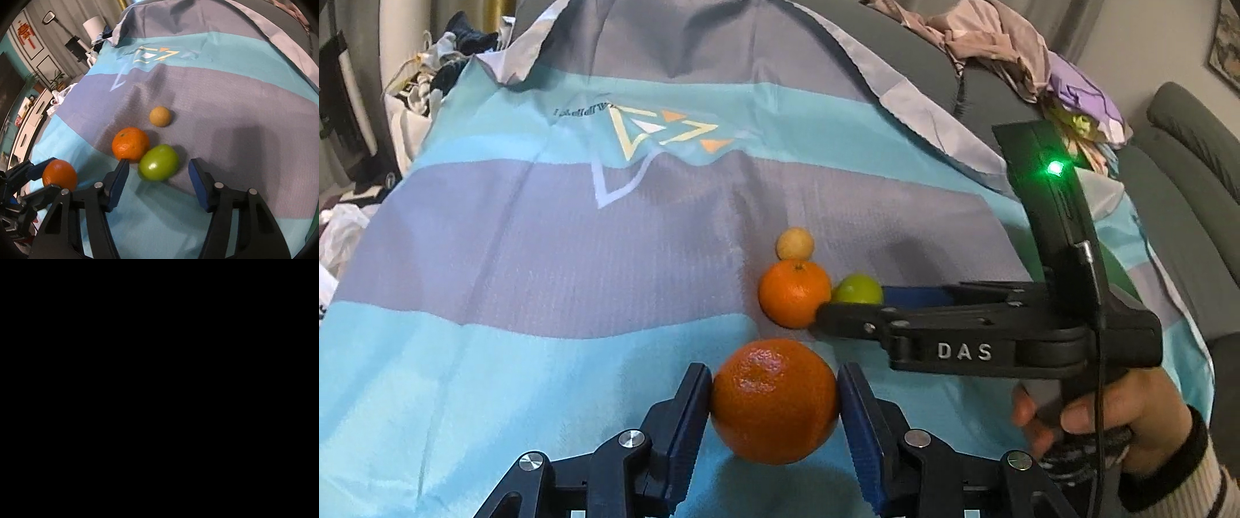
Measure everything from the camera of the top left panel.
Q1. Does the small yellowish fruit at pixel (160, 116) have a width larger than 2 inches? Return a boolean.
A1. False

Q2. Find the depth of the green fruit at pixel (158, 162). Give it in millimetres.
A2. About 106 millimetres

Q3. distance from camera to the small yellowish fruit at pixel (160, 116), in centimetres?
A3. About 14.3 centimetres

